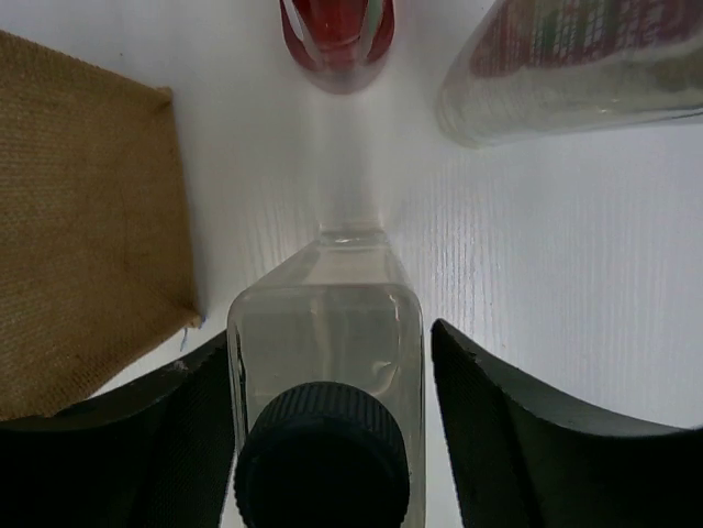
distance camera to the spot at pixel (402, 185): 24.5 cm
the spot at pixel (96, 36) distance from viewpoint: 23.6 cm
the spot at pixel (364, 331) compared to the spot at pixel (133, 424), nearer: the spot at pixel (133, 424)
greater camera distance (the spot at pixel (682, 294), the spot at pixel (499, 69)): the spot at pixel (682, 294)
